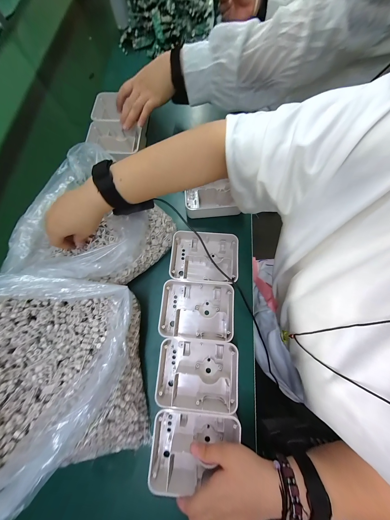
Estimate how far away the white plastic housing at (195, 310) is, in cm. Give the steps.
Edge pixels: (160, 311), (233, 311)
True span ≈ 13.6 cm
Span in the image = 233 - 160 = 73 px
Focal length ≈ 170 px
Depth = focal length * true span / span in the image = 170 * 13.6 / 73 = 31.7 cm
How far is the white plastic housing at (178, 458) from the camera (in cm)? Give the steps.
Edge pixels: (152, 441), (240, 441)
True span ≈ 13.8 cm
Span in the image = 240 - 152 = 88 px
Depth = focal length * true span / span in the image = 170 * 13.8 / 88 = 26.7 cm
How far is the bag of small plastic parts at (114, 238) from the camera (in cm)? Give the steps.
Edge pixels: (96, 144), (3, 273)
True span ≈ 29.4 cm
Span in the image = sqrt((96 - 3)^2 + (273 - 144)^2) = 159 px
Depth = focal length * true span / span in the image = 170 * 29.4 / 159 = 31.4 cm
